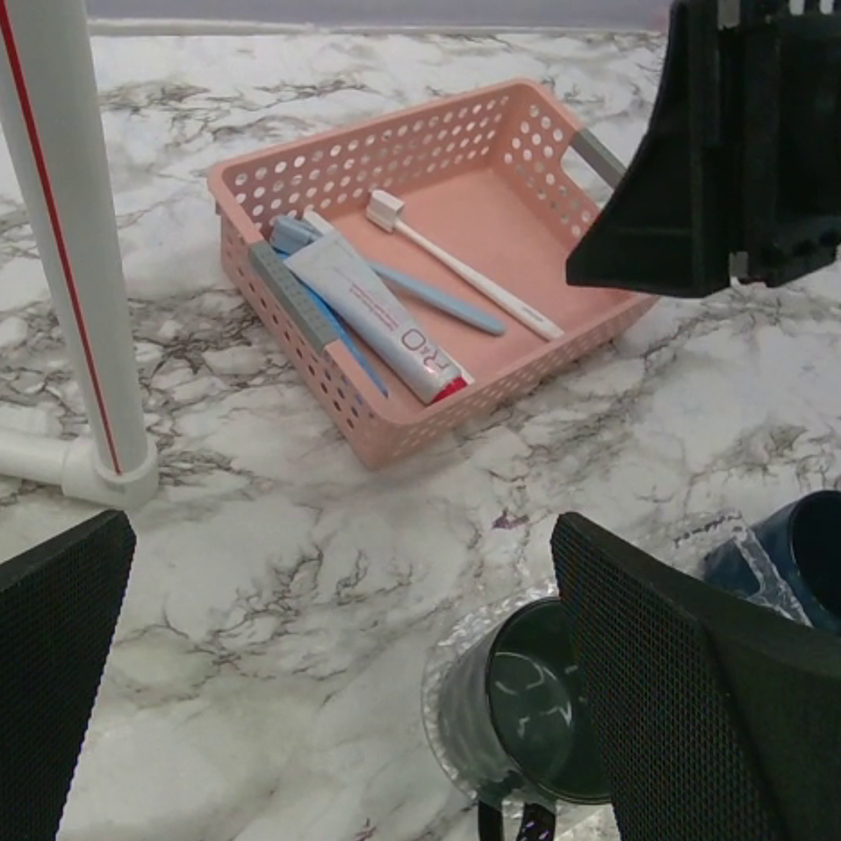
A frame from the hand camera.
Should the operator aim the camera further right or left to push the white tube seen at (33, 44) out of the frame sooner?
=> right
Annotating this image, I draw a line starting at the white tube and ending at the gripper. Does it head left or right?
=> right
